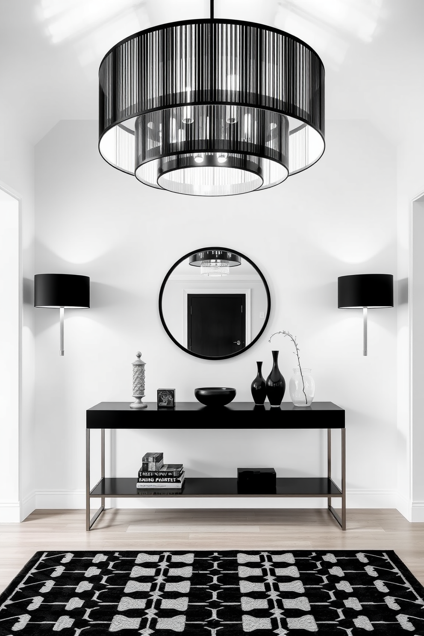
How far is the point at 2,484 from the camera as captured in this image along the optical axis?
11.8ft

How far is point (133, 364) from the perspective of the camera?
11.6ft

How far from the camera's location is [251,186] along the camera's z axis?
6.92 feet

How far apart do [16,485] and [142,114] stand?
2968 millimetres

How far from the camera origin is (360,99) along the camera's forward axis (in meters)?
3.53

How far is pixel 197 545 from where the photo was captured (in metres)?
3.11

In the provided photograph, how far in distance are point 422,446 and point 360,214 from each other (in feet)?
5.95

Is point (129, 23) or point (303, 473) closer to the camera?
point (129, 23)

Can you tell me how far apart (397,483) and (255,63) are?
336 centimetres

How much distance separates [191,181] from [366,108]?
221cm

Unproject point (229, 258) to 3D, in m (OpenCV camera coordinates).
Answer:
(0.14, -0.47, 3.85)

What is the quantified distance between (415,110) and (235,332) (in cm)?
202

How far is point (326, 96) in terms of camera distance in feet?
11.4

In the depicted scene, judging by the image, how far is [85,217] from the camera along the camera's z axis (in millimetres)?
3895

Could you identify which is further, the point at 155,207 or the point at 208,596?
the point at 155,207

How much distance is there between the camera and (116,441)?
12.6ft

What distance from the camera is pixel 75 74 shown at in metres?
3.26

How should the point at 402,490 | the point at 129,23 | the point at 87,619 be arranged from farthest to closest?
the point at 402,490 > the point at 129,23 > the point at 87,619

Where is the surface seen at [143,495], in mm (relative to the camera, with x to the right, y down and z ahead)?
(-466, 1205, 3342)

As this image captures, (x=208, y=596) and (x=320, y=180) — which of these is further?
(x=320, y=180)

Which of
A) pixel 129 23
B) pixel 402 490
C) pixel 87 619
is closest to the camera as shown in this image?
pixel 87 619

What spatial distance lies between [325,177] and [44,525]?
334cm

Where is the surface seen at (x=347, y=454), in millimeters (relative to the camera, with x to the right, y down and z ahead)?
(1051, 1061, 3818)
